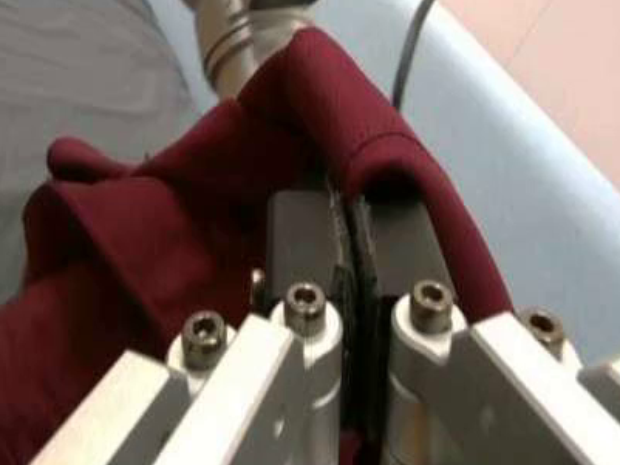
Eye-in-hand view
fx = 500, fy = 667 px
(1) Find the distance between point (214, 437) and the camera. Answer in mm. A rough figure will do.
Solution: It's 67 millimeters away.
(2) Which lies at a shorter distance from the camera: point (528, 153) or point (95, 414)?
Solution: The nearer one is point (95, 414).
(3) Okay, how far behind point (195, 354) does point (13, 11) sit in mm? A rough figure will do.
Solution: 550 millimeters farther.
